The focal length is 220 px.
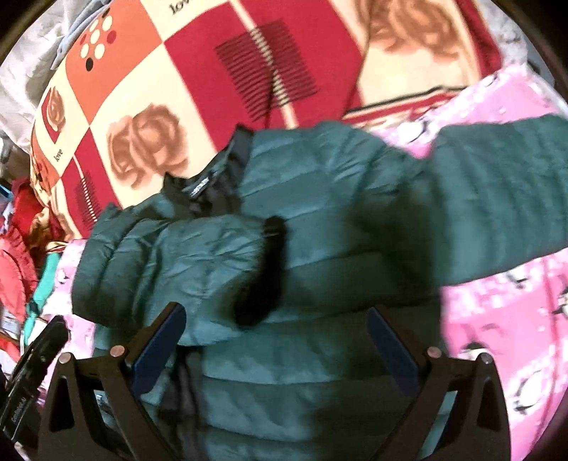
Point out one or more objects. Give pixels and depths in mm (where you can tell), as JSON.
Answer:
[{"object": "pink penguin-print sheet", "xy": [515, 301]}, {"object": "dark green quilted jacket", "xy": [320, 220], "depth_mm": 199}]

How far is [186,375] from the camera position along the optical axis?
0.511ft

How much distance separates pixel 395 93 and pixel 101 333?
540 mm

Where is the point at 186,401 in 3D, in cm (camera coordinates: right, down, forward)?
(-7.8, 14.1, 14.3)

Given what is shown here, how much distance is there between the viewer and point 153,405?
0.148 meters

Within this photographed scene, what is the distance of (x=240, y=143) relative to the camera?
26.2 cm

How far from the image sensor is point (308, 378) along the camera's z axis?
0.131 metres

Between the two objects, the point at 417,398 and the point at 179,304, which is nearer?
the point at 417,398

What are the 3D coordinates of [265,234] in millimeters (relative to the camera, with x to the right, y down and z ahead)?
(-8, -7, 193)

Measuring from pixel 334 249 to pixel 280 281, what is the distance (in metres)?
0.054

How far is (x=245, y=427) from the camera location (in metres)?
0.120

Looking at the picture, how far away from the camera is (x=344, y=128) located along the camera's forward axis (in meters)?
0.222

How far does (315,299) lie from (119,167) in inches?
16.96

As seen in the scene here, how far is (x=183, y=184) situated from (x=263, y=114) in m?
0.159

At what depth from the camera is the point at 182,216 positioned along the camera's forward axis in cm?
27.4

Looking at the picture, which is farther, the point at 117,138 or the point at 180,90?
the point at 117,138

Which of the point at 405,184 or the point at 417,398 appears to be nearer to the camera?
the point at 417,398

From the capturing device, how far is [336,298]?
15.8 cm
